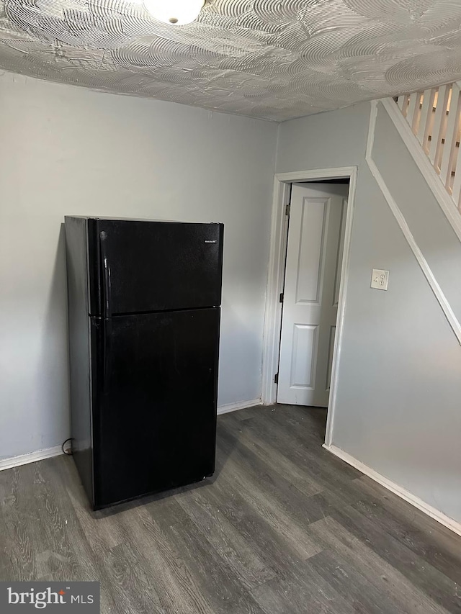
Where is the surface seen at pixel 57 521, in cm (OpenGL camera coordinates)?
(-90, -111, -223)

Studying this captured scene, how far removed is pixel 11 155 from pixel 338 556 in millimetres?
2720

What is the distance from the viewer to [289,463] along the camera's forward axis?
9.42ft

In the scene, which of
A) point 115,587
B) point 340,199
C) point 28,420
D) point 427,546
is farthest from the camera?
point 340,199

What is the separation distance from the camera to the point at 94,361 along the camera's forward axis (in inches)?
83.6

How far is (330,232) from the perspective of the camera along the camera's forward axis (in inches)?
135

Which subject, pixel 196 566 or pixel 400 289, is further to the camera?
pixel 400 289

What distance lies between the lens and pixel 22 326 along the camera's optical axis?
258cm

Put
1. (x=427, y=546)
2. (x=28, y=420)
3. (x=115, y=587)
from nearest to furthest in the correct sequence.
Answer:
(x=115, y=587)
(x=427, y=546)
(x=28, y=420)

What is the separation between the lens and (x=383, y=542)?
86.6 inches

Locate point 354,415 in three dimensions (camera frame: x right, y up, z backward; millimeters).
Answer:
(823, -725, -2859)

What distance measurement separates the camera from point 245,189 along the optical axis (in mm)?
3254

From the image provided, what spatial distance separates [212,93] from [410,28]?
1.28 metres

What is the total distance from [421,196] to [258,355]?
5.99 ft

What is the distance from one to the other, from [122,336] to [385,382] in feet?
5.26

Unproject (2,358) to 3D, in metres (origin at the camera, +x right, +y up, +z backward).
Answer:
(-1.36, -0.30, -2.56)

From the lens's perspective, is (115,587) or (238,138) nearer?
(115,587)

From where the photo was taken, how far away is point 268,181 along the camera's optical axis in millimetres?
3354

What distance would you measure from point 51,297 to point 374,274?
1991 mm

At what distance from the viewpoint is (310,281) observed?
350 centimetres

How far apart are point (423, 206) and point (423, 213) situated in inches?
1.4

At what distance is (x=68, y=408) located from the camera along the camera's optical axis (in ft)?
9.25

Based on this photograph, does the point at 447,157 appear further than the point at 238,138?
No
